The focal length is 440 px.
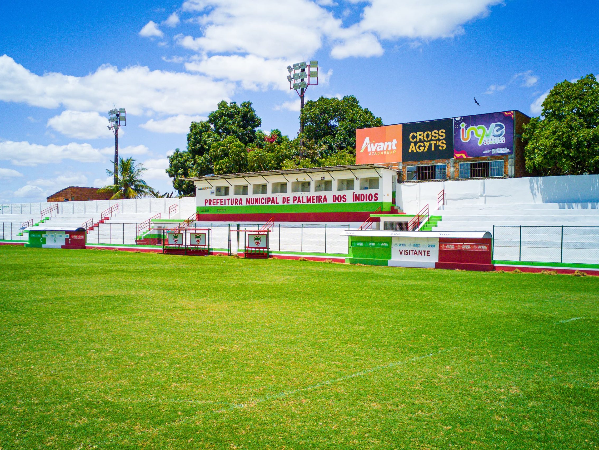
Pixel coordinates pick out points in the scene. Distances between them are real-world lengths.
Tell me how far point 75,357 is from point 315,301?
6.37m

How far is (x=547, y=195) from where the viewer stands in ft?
95.4

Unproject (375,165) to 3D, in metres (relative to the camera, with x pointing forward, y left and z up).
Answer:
(32.77, -5.64, 4.42)

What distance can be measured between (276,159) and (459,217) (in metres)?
23.7

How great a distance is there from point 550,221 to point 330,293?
55.7 feet

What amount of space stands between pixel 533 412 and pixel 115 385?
494 cm

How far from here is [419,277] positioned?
1784cm

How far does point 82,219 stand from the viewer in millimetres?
48285

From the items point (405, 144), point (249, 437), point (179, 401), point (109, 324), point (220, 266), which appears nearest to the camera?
point (249, 437)

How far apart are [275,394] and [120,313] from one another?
19.2 feet

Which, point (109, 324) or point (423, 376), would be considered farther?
point (109, 324)

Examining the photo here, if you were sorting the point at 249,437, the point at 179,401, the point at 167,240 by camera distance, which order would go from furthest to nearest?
the point at 167,240 → the point at 179,401 → the point at 249,437

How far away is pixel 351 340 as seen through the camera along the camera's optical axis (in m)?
7.74

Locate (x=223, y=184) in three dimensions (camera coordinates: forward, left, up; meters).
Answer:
(42.65, 7.37, 3.98)

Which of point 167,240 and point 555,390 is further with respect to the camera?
point 167,240

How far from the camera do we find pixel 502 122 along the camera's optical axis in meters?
34.8

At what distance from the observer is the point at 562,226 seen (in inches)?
821

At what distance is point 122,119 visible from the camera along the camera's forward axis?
6243 centimetres

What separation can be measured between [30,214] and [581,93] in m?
59.1

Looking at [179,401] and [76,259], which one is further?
[76,259]

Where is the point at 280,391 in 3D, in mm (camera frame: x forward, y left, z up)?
(5393, 238, -2037)

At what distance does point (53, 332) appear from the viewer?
8.05 metres

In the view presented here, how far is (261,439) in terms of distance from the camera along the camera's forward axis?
4.21 metres
